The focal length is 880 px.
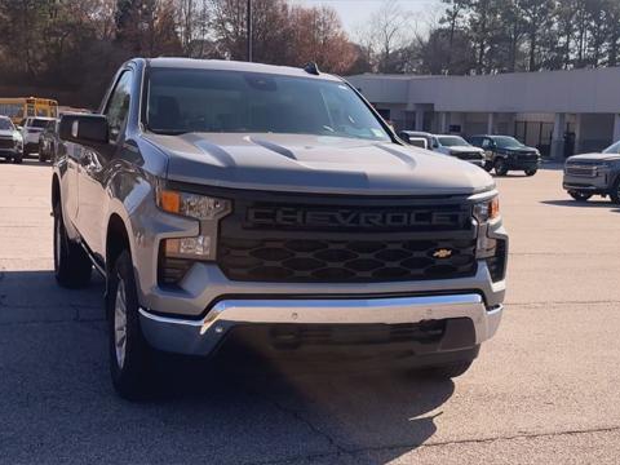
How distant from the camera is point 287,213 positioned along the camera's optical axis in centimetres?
447

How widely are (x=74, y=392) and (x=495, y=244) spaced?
8.84 feet

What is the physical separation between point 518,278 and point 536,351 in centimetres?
347

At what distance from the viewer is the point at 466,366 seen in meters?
5.65

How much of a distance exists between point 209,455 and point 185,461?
0.15m

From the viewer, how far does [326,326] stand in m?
4.47

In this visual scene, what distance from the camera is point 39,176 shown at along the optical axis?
967 inches

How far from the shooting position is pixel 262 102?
6.29 meters

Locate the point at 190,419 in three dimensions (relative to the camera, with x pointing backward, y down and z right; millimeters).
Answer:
(-4945, 1057, -677)

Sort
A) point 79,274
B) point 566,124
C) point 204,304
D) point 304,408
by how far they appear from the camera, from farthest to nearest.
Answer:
point 566,124, point 79,274, point 304,408, point 204,304

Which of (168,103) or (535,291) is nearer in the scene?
(168,103)

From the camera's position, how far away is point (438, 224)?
475 centimetres

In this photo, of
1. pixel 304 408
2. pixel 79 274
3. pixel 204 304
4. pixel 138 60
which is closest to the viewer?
pixel 204 304

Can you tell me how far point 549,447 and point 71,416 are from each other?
2.65m

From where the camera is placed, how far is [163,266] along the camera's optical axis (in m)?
4.52

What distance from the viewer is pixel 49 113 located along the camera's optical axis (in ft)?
137

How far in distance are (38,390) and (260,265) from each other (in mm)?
1842

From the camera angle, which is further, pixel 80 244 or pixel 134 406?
pixel 80 244

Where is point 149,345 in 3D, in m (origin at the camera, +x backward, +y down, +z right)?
(-4.74, 0.61, -0.87)

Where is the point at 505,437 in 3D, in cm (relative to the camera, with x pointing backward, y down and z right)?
(-493, 114, 109)

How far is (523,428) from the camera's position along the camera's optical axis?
5.09 metres

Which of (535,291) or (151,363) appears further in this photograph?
(535,291)

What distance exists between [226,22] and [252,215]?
73593mm
